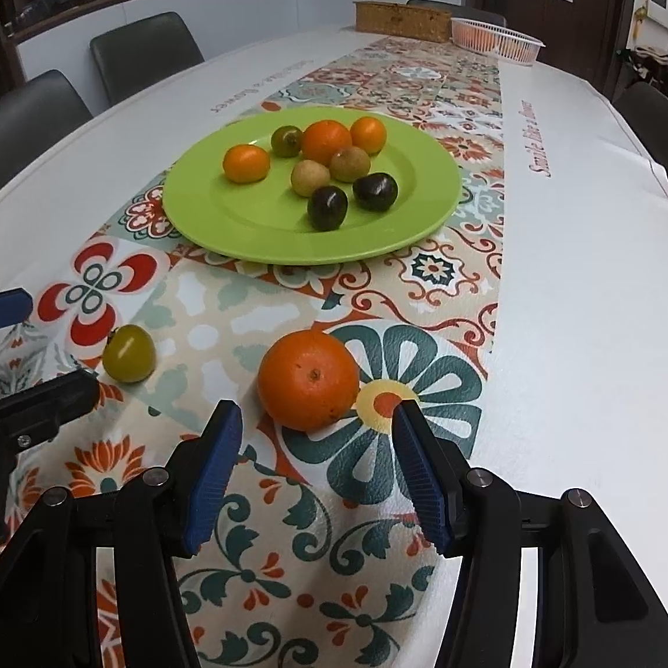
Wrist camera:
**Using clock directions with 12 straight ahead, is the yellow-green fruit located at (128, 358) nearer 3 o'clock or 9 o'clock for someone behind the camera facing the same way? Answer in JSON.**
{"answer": "9 o'clock"}

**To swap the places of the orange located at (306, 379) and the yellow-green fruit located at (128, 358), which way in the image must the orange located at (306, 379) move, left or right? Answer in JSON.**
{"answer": "left"}

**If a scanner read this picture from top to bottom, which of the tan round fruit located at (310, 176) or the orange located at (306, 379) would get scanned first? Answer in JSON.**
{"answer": "the tan round fruit"}

